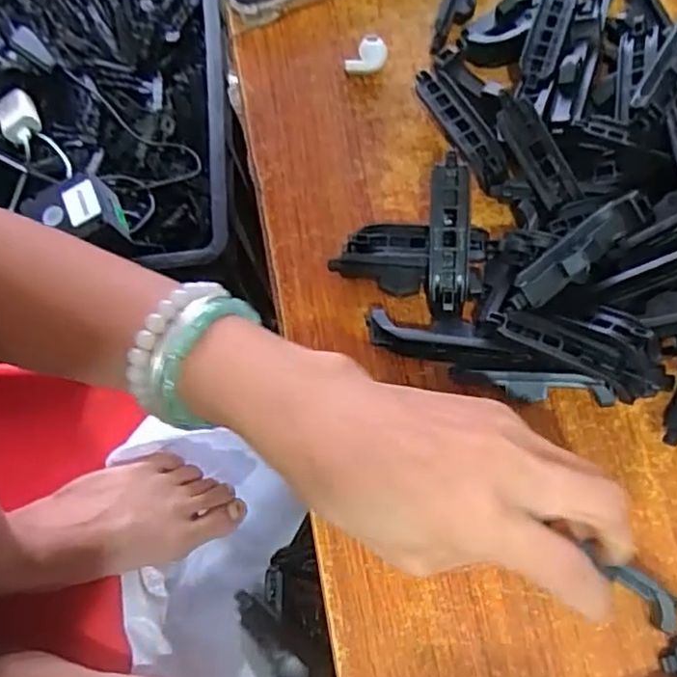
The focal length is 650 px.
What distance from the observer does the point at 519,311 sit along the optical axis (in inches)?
11.42

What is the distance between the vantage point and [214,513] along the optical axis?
0.502 metres

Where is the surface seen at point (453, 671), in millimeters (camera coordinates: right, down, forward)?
(49, 142, 259)

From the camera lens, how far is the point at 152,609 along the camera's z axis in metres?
0.479

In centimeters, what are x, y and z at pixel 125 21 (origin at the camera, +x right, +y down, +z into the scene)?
(-25.6, -38.5, 87.3)

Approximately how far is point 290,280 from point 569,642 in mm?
216

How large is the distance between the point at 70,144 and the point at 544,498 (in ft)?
2.496

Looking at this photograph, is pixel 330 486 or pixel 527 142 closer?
pixel 330 486

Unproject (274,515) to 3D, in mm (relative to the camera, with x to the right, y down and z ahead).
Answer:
(-66, 187, 673)

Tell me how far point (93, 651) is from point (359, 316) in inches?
13.15

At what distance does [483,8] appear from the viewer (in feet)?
1.295

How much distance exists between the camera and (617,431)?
0.290 m

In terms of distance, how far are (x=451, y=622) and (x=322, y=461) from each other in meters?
0.108

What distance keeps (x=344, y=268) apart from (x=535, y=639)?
0.634 feet

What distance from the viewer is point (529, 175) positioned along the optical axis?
1.045 feet

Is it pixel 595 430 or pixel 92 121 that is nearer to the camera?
pixel 595 430

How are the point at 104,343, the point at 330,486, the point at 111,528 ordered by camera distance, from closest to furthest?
1. the point at 330,486
2. the point at 104,343
3. the point at 111,528

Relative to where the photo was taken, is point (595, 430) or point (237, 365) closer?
point (237, 365)

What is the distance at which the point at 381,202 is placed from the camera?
34.7 cm

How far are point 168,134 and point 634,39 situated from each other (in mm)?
573

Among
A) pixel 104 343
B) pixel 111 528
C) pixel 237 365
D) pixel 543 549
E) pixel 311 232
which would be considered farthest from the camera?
pixel 111 528

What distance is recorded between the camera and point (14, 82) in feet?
2.763

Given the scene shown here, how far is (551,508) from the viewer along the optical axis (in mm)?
209
